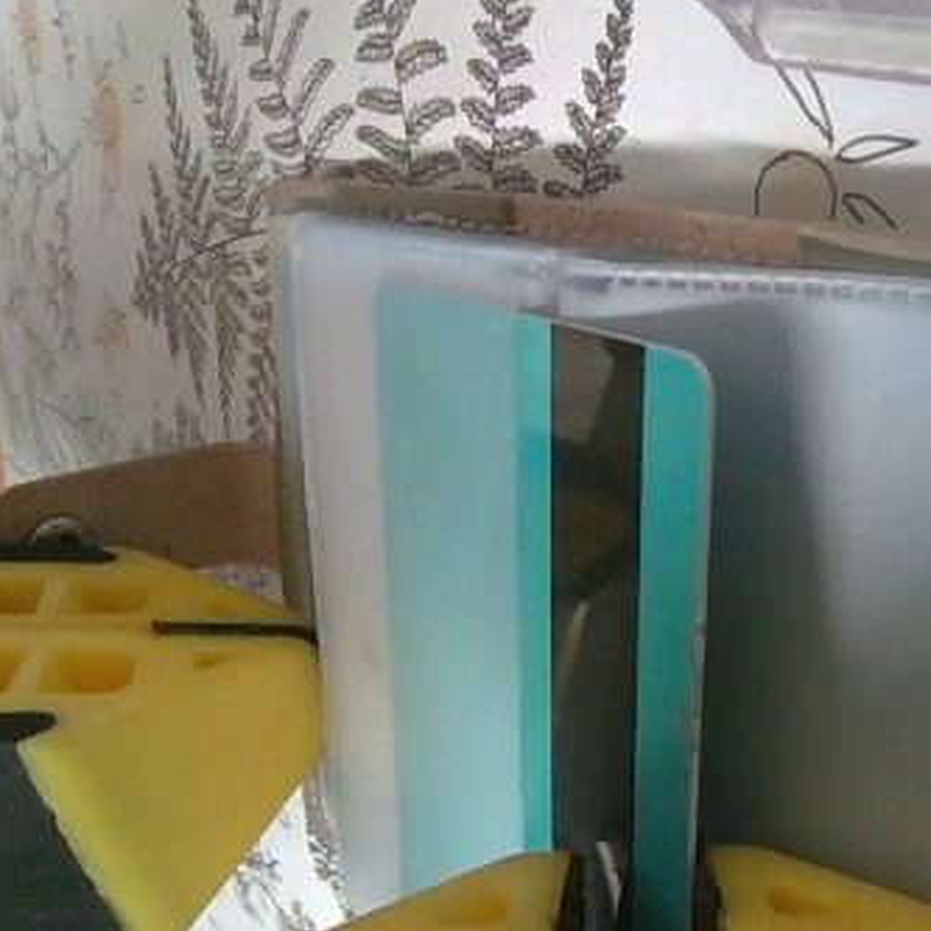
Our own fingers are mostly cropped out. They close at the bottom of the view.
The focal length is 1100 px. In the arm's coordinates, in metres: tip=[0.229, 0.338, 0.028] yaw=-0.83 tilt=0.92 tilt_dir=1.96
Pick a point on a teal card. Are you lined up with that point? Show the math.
Teal card: pixel (675, 540)
Spot straight below the gripper: (648, 894)
Offset right in the picture ≈ 0.004 m
Offset up in the picture ≈ 0.031 m
Picture right, in the arm's axes = (cos(yaw), sin(yaw)) = (cos(-0.83), sin(-0.83)) = (0.675, -0.738)
Picture up, in the arm's axes = (-sin(yaw), cos(yaw)) = (0.738, 0.675)
Move = offset right × picture right + offset up × picture up = 0.004 × (0.675, -0.738) + 0.031 × (0.738, 0.675) = (0.026, 0.018) m
Goal = tip + move = (0.229, 0.338) + (0.026, 0.018) = (0.255, 0.356) m
Length of the move = √(0.026² + 0.018²) = 0.032 m
Lined up (within 0.02 m)? 0.032 ≥ 0.02, so no
